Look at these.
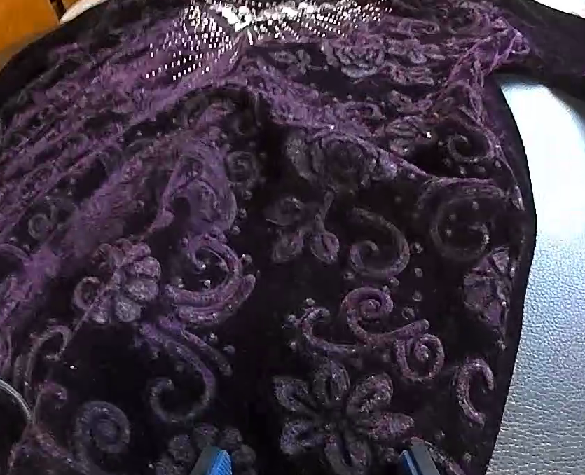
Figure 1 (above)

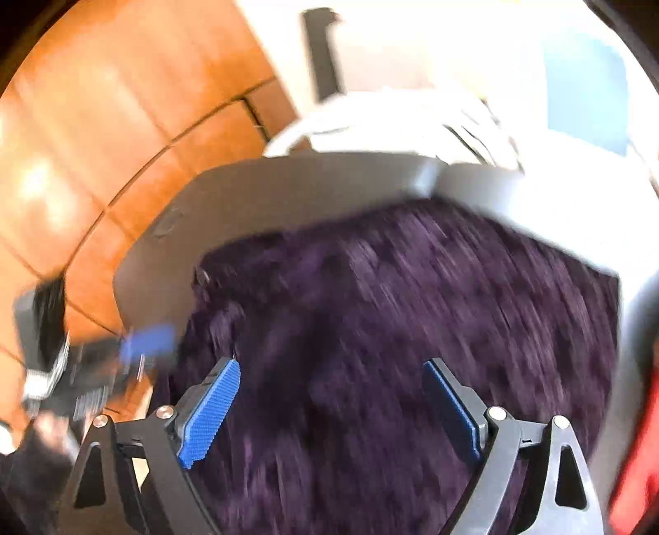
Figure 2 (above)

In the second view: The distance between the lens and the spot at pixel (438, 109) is 511 mm.
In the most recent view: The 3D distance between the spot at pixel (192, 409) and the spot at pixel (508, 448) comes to 105 mm.
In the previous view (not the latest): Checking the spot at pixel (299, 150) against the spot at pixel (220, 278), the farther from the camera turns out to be the spot at pixel (299, 150).
